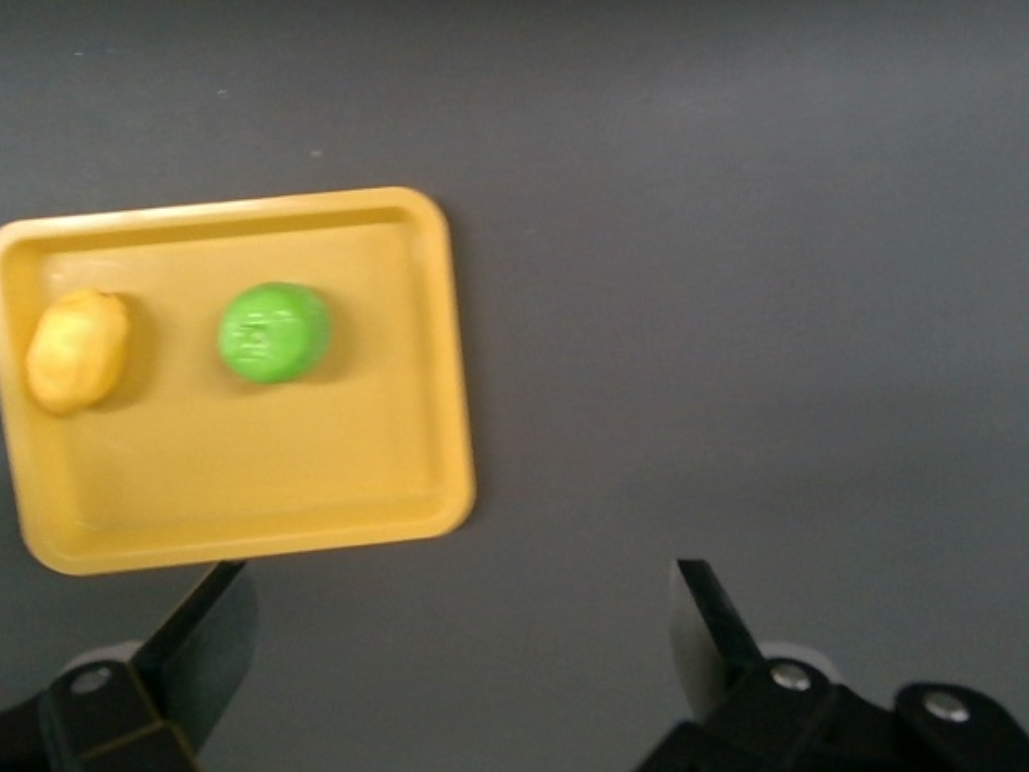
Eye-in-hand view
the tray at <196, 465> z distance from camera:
545 mm
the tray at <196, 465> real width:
335 mm
